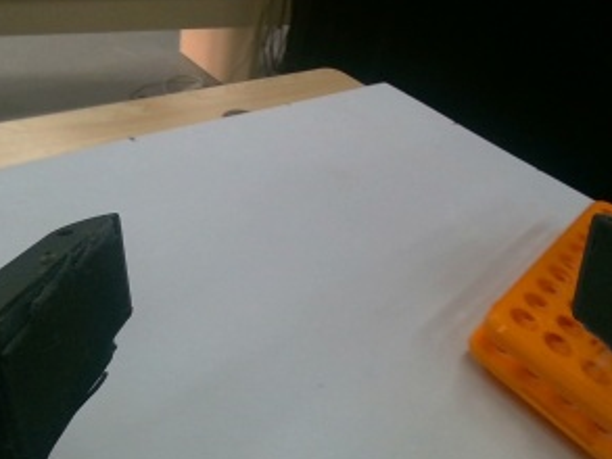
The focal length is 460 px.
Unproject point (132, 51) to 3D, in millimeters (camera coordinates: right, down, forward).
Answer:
(-849, -875, 2188)

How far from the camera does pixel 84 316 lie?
0.075 meters

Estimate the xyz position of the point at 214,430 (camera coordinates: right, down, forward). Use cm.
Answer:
(-4.7, 10.4, 23.5)

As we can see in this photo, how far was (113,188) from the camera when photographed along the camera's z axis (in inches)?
14.20

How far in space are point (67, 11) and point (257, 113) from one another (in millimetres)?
1236

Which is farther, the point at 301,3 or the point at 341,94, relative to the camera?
the point at 301,3

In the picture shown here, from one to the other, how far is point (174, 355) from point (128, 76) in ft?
6.563

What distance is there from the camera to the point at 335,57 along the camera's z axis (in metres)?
1.495

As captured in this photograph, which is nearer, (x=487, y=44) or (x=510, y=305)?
(x=510, y=305)

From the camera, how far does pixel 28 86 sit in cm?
174.1

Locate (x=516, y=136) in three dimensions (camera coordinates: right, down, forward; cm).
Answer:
(53.2, -23.5, 113.9)

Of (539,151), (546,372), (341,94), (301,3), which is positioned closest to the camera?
(546,372)

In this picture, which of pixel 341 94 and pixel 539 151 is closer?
pixel 341 94

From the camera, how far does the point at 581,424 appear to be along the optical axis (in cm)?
25.8

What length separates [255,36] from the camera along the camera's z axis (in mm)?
1834

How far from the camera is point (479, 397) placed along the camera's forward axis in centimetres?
28.6

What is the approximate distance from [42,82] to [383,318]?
1.957 metres

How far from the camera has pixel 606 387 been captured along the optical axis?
0.251 m

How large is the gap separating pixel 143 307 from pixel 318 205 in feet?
0.590

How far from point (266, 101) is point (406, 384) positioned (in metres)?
0.413

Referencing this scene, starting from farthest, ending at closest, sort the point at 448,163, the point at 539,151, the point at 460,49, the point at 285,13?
1. the point at 285,13
2. the point at 460,49
3. the point at 539,151
4. the point at 448,163

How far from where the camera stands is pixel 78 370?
0.074 meters

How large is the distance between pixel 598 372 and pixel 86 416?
0.279m
